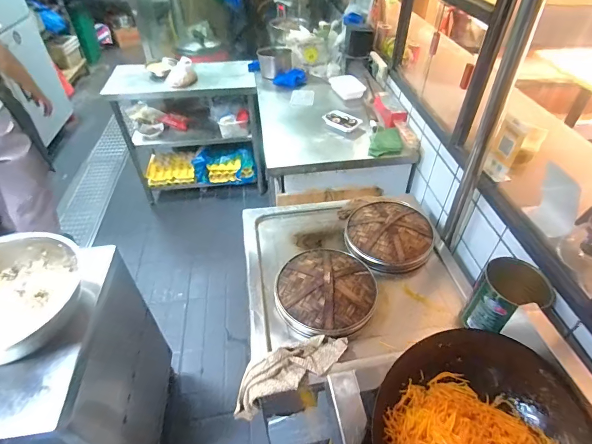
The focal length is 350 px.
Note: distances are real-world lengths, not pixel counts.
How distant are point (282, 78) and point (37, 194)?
129.2cm

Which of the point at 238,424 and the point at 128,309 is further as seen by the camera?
the point at 238,424

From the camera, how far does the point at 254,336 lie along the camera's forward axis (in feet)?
2.98

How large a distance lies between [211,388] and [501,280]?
4.059ft

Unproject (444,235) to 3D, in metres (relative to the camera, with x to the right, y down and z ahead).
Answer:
(0.488, 0.043, 1.129)

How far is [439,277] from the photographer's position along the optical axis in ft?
3.44

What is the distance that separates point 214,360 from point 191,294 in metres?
0.39

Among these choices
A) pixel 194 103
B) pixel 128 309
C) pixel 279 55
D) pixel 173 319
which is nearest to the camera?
pixel 128 309

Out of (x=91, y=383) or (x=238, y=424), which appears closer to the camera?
(x=91, y=383)

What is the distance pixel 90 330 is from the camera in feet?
2.95

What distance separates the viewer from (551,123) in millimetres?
1342

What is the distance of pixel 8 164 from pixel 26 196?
187 millimetres

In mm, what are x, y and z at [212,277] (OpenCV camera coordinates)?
(-446, 300, 1940)

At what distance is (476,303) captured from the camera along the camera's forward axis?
850 mm

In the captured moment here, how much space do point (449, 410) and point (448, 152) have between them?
0.84 meters

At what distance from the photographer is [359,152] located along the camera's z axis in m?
1.43

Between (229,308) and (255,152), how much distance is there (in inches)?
37.30

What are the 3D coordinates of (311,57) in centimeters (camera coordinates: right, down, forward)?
(9.1, -90.4, 193.7)

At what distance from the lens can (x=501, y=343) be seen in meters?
0.69

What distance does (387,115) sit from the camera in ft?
4.92

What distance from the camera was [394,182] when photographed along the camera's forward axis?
56.68 inches

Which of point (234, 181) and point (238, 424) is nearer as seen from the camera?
point (238, 424)

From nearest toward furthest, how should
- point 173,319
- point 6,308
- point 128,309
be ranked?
1. point 6,308
2. point 128,309
3. point 173,319
